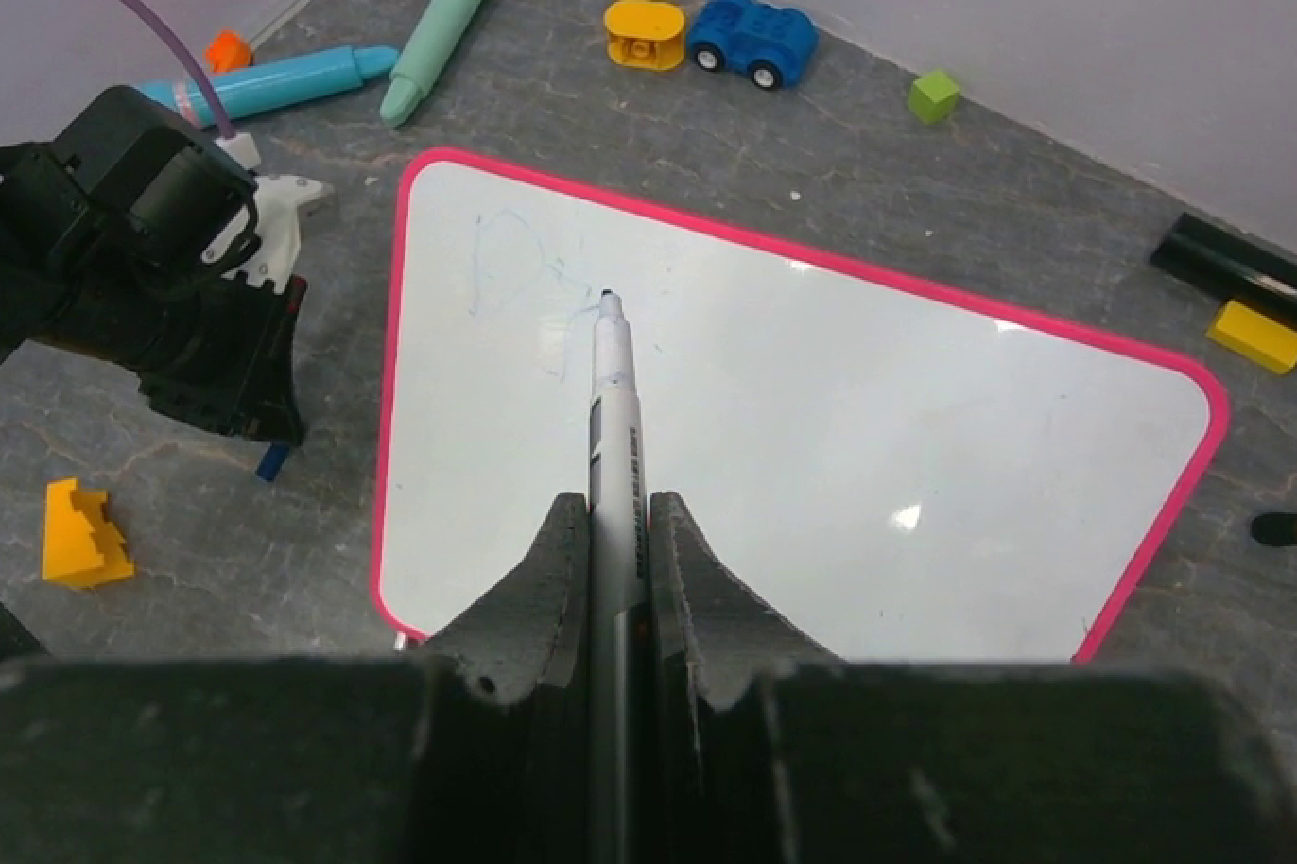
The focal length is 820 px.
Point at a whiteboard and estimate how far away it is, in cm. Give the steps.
Position in the image: (929, 450)
Endpoints: (385, 390), (1213, 451)
Span in the image = sqrt((1213 - 385)^2 + (451 - 390)^2) = 830 px
Real span ≈ 36.2 cm
Depth = focal length * real span / span in the image = 820 * 36.2 / 830 = 35.8 cm
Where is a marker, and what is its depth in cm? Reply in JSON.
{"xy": [399, 101], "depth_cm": 63.2}
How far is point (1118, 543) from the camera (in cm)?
32.3
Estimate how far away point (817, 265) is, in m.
0.325
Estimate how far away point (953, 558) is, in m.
0.349
